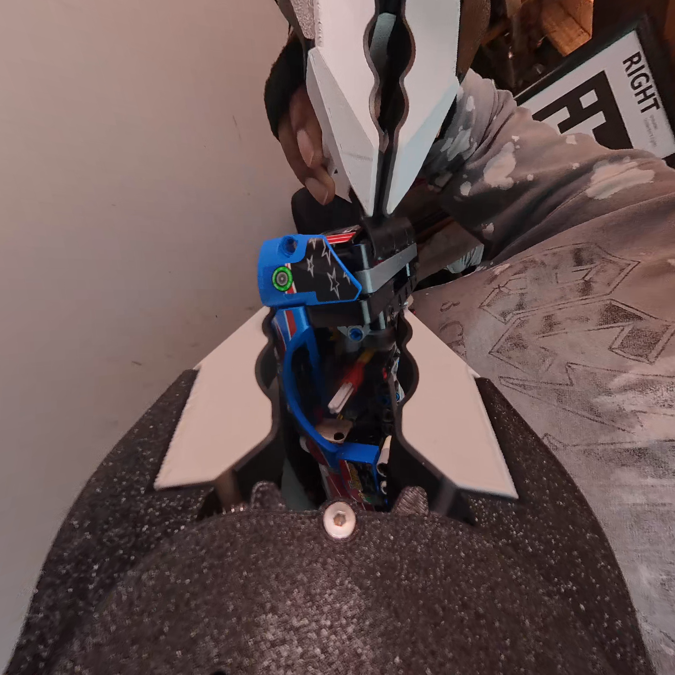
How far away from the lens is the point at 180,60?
0.20 metres

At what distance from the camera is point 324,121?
0.356 feet

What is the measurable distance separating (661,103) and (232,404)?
75.1 cm

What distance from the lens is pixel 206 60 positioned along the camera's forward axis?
0.23 metres

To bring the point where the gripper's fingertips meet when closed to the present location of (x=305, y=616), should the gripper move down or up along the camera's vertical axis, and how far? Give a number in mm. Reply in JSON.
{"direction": "down", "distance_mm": 55}

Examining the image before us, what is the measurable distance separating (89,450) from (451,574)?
122 mm

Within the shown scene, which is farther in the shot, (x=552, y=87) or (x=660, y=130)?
(x=552, y=87)

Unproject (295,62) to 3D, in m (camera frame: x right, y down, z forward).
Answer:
(-0.018, -0.119, 0.123)

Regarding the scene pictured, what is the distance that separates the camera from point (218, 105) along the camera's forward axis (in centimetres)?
22.3

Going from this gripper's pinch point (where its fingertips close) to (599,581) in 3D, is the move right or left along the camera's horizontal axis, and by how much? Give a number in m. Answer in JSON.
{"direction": "right", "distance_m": 0.044}

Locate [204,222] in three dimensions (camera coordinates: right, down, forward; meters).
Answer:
(-0.083, -0.072, 0.177)

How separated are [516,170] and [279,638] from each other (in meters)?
0.42

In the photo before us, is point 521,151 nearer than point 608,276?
No

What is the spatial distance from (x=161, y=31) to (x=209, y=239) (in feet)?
0.53

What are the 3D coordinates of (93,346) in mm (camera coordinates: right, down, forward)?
(-97, 3, 112)

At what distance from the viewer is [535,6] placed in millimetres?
4474

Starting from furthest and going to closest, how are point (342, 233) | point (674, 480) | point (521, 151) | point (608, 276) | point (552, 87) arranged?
point (552, 87) > point (521, 151) > point (608, 276) > point (674, 480) > point (342, 233)

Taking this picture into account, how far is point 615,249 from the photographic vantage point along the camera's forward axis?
0.823 ft

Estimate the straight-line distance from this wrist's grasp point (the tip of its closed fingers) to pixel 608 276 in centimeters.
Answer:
25.1

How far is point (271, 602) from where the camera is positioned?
42 mm

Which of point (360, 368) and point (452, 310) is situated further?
point (452, 310)

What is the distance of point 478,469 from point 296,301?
75 mm

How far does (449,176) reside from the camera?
1.165 feet

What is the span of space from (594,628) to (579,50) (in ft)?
2.50

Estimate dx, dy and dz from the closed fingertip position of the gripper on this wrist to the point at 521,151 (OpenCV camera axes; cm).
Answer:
(20.6, -19.4, 16.5)

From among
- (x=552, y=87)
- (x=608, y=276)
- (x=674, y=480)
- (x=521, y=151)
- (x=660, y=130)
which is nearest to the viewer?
(x=674, y=480)

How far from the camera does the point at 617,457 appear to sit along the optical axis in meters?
0.19
